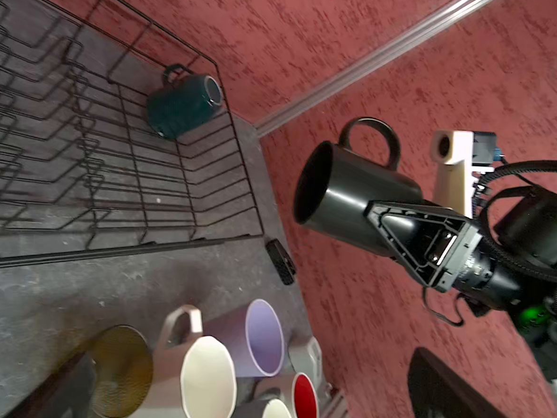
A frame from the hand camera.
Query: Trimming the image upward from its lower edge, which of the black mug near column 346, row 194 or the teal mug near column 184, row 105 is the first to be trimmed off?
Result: the black mug
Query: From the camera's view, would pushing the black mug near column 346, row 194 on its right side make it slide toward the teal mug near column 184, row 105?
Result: yes
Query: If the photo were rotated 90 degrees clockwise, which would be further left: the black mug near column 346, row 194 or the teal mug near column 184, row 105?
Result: the black mug
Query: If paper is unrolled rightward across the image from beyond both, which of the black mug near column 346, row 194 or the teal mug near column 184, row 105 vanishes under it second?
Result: the black mug
